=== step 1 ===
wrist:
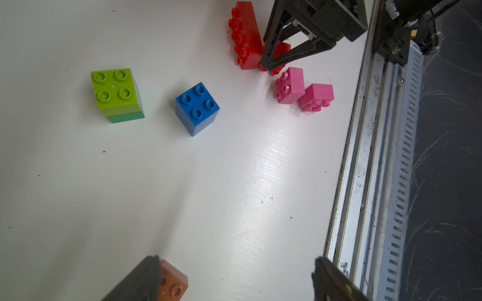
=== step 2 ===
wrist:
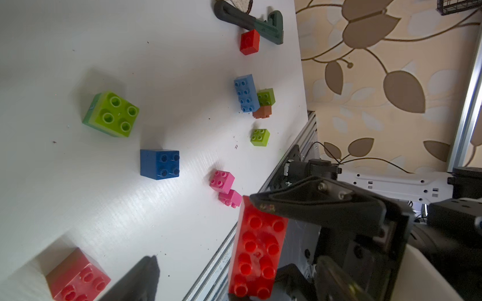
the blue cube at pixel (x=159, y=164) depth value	0.222 metres
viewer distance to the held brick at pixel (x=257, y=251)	0.137 metres
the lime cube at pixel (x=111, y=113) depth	0.176 metres
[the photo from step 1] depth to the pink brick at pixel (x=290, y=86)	0.239 metres
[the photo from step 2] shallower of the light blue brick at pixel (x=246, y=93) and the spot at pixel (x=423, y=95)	The light blue brick at pixel (x=246, y=93)
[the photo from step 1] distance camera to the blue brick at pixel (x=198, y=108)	0.189 metres
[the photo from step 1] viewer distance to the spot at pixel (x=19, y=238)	0.158 metres
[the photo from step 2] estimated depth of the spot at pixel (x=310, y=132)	0.738 metres
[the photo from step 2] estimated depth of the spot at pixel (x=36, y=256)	0.169 metres
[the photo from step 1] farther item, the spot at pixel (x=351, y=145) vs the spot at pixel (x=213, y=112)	The spot at pixel (x=351, y=145)
